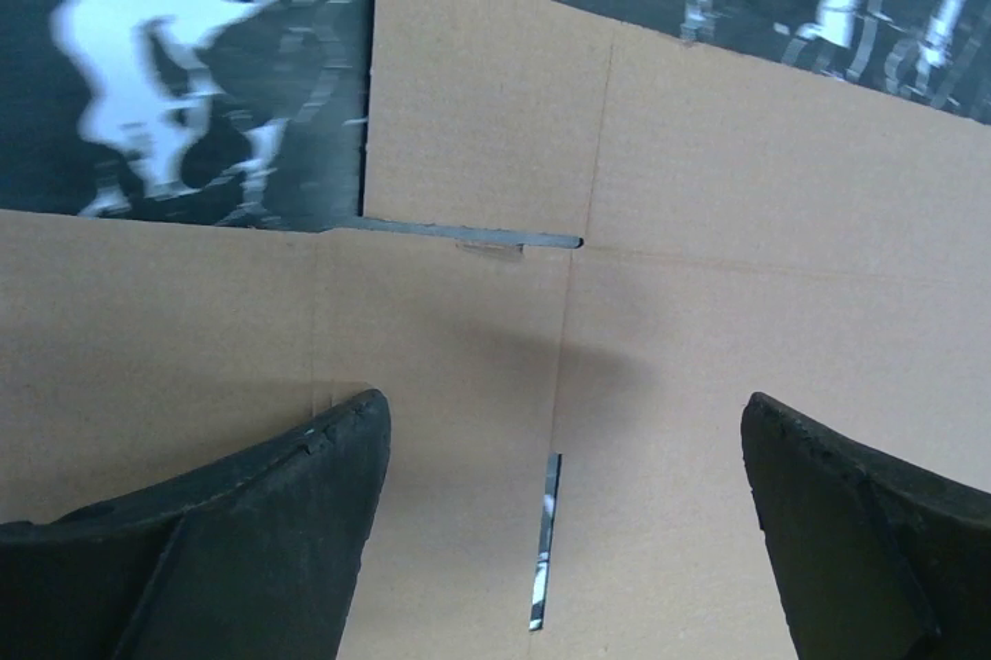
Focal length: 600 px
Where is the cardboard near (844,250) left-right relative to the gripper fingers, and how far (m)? right 0.097
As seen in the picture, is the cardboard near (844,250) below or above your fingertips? above
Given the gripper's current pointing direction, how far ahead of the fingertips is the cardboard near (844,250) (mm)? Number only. 73
